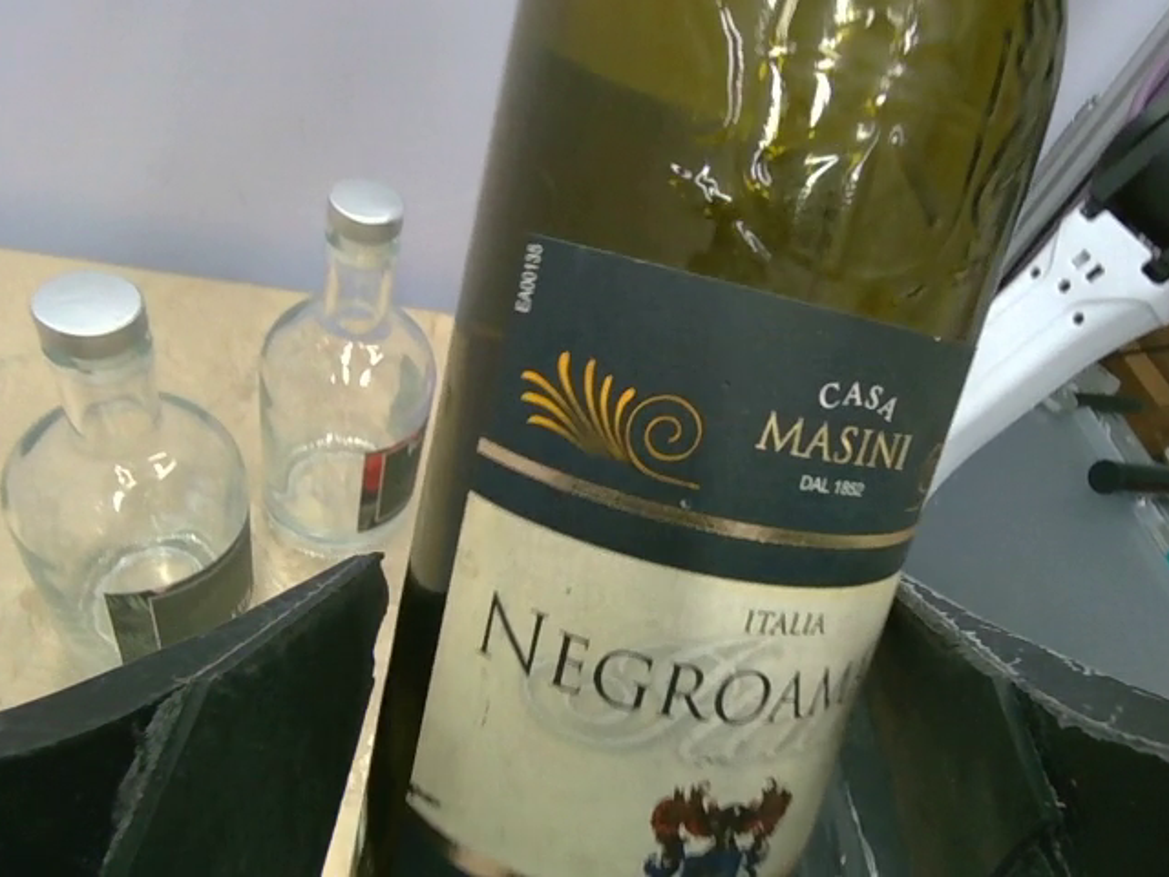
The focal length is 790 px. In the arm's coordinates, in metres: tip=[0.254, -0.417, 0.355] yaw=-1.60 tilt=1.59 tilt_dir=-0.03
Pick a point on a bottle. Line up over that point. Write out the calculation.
Bottle: at (760, 156)
Where the gripper would land: (614, 574)
Error right in the image ≈ -0.007 m (as if seen from straight overhead; perspective puts the point's pixel right of the landing spot)
Error up in the image ≈ -0.002 m
Image right, in the arm's axes = (cos(yaw), sin(yaw)) = (cos(-1.60), sin(-1.60)) = (-0.029, -1.000)
Image up, in the arm's axes = (-sin(yaw), cos(yaw)) = (1.000, -0.029)
Move = error right · image right + error up · image up = -0.007 · (-0.029, -1.000) + (-0.002) · (1.000, -0.029) = (-0.002, 0.007) m
Target = tip + move = (0.254, -0.417) + (-0.002, 0.007) = (0.252, -0.410) m
Length of the move = √((-0.002)² + 0.007²) = 0.007 m
Lined up already (within 0.02 m)? 0.007 < 0.02, so yes
